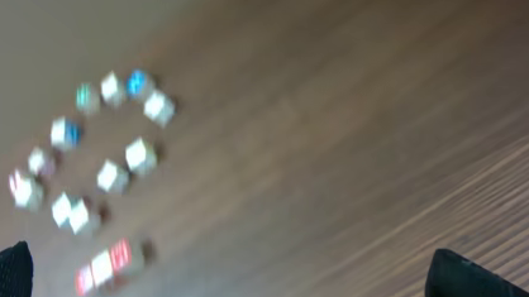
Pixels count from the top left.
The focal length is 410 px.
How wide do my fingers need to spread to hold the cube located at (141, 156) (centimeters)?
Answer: 4.5 cm.
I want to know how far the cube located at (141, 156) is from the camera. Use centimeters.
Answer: 58.4 cm.
